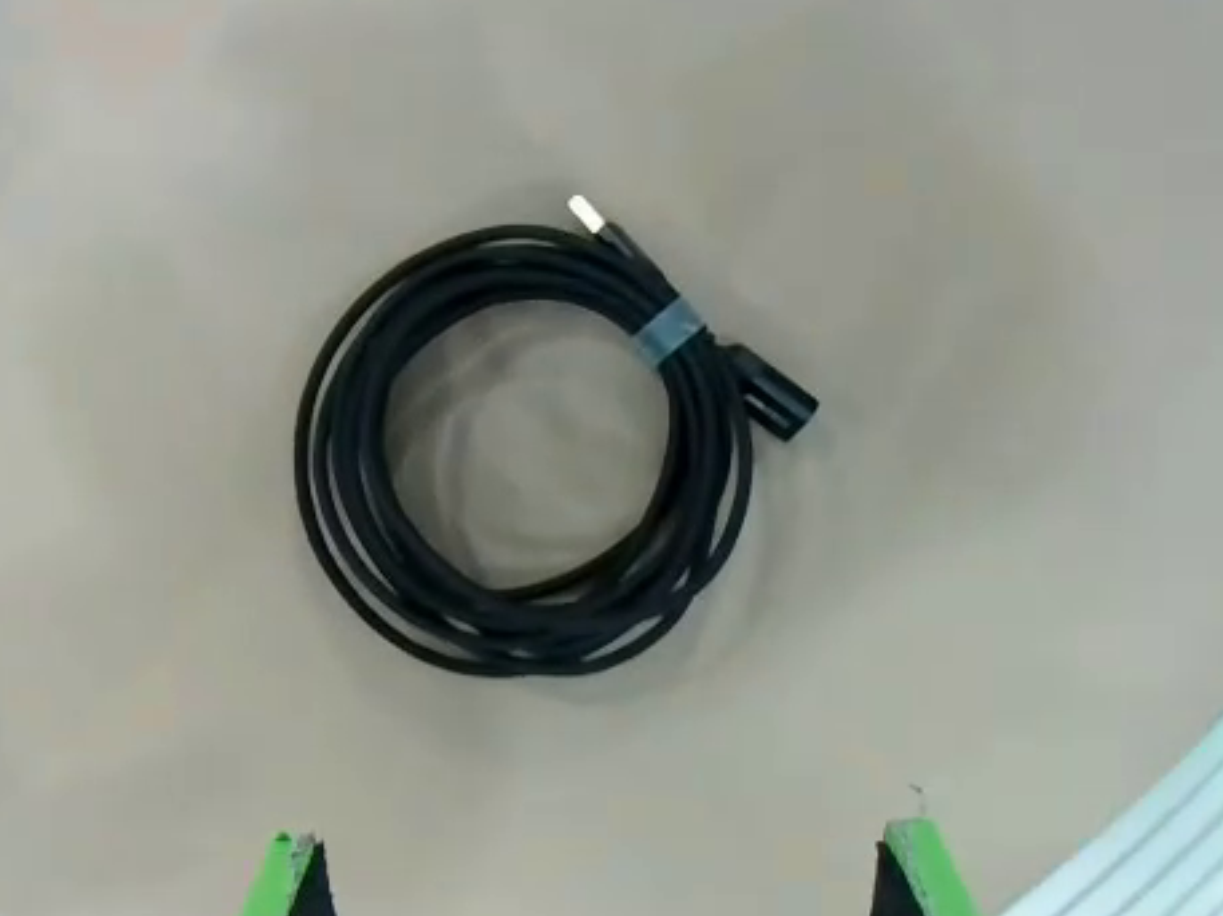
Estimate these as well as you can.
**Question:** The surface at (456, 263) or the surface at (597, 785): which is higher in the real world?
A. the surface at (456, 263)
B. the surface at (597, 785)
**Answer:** A. the surface at (456, 263)

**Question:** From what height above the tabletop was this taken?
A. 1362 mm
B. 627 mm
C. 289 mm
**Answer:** C. 289 mm

